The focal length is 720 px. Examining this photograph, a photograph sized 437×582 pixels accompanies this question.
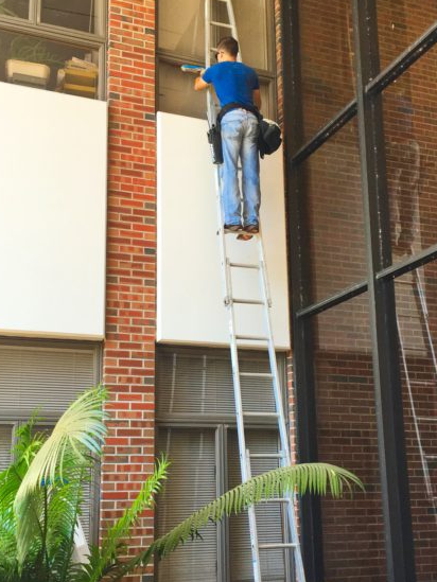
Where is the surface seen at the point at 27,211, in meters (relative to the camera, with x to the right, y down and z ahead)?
(-1.39, -0.58, 5.22)

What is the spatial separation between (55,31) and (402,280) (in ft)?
11.0

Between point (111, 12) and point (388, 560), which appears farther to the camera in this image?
point (111, 12)

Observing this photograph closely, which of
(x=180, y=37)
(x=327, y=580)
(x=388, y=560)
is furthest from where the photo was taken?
(x=180, y=37)

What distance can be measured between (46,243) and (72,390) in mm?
1092

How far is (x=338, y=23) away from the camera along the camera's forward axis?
5.84 metres

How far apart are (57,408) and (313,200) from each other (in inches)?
103

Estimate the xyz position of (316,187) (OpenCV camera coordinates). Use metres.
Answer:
(0.80, -0.84, 5.89)

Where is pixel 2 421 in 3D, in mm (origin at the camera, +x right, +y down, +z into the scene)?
(-1510, 912, 4938)

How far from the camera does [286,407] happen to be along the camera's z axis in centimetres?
580

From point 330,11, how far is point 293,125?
3.08 ft

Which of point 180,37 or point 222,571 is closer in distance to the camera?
point 222,571

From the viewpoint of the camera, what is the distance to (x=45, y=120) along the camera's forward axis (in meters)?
5.43

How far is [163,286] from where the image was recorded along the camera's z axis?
549 centimetres

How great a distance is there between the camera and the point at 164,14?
6.33 m

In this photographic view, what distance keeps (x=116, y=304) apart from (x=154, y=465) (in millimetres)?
1230

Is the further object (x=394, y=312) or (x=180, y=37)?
(x=180, y=37)

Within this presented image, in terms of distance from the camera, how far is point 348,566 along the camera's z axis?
5.07 metres

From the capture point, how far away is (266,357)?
19.2ft

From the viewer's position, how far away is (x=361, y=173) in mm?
5254

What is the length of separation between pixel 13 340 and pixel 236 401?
1.66m

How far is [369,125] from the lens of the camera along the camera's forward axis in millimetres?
5270

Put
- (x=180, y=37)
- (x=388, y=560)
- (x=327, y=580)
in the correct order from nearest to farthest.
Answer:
1. (x=388, y=560)
2. (x=327, y=580)
3. (x=180, y=37)
